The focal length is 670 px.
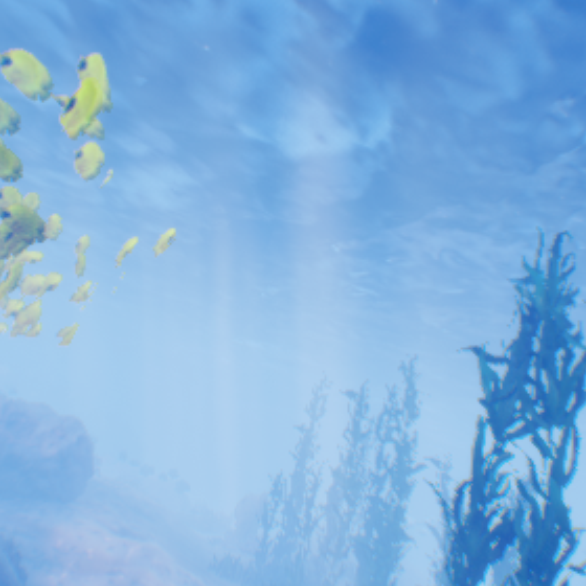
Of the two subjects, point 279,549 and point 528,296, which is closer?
point 528,296

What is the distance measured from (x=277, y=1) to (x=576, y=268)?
1464 cm

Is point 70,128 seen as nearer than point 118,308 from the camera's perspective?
Yes

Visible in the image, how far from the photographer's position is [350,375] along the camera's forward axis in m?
55.4

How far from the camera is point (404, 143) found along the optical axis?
1800cm

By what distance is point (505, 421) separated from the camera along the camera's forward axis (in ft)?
32.2

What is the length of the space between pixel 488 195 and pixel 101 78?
14.7 m

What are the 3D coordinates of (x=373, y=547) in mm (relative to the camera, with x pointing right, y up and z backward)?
(2014, -6550, -18959)

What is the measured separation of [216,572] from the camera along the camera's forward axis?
79.3 ft

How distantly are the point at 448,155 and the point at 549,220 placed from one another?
428cm

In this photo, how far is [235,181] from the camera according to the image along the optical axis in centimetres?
2345

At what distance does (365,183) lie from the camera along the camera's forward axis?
21.0m

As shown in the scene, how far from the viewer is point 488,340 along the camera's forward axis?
34429mm

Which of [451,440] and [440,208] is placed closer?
[440,208]

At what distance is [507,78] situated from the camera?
14309 millimetres

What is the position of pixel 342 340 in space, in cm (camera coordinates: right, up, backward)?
(292, -267, -4369)

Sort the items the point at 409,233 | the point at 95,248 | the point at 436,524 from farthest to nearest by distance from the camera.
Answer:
the point at 436,524, the point at 95,248, the point at 409,233

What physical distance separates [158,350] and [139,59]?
60420mm

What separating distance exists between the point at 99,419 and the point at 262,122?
45.3m

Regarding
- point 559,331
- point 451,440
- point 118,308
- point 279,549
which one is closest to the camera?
point 559,331

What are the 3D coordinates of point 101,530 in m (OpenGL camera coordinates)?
(-5.80, -6.91, -20.57)

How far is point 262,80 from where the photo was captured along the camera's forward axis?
1669 cm

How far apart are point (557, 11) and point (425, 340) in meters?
26.9
